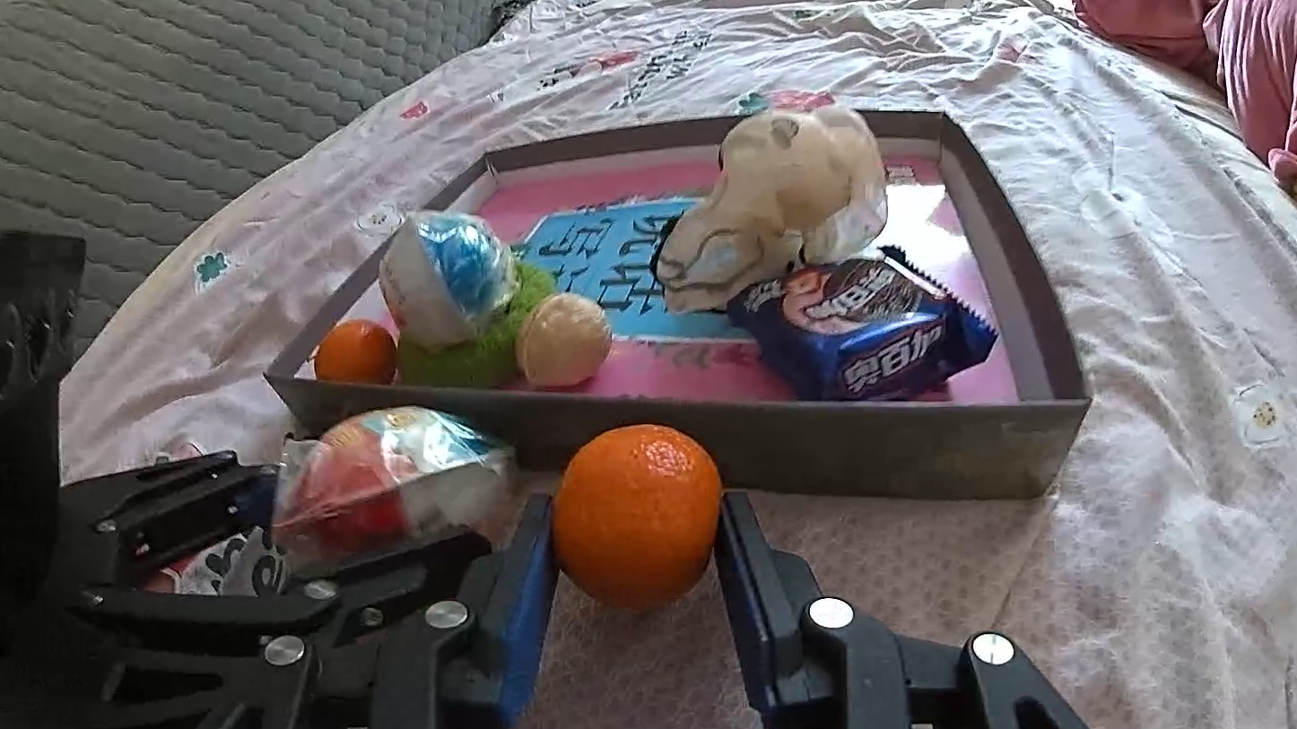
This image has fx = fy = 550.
Input: The orange at (638, 499) width, in cm? No need to be exact.
Output: 3 centimetres.
Input: What's the depth of the shallow grey box in this frame, in cm? No need to be exact.
Output: 14 centimetres.
